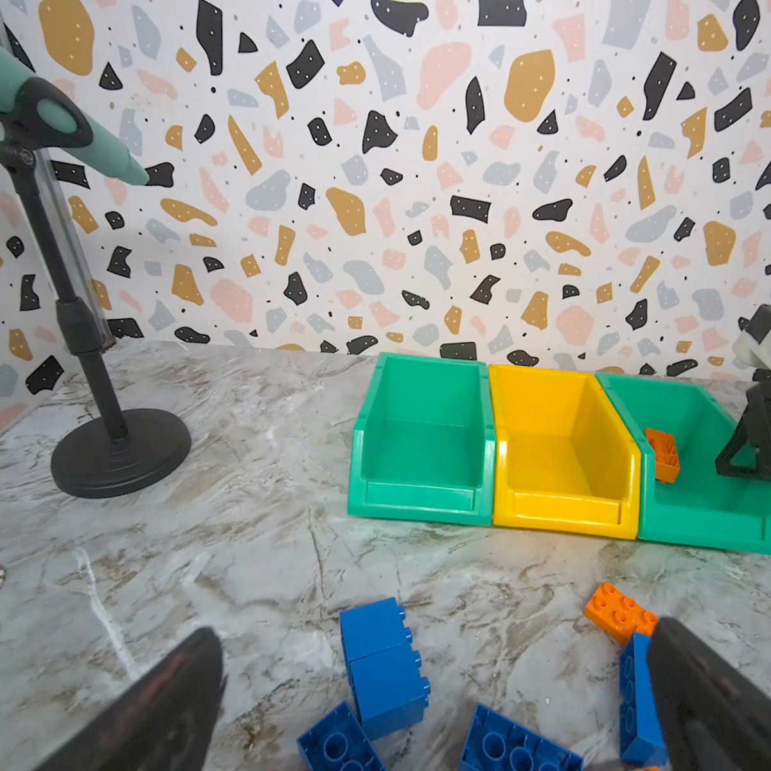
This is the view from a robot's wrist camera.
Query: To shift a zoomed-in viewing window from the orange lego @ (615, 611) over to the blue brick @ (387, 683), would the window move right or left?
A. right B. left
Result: B
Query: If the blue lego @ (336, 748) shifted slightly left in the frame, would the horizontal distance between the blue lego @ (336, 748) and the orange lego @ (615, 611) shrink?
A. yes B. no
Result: B
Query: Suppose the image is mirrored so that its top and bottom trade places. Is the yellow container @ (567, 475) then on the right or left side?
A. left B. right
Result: B
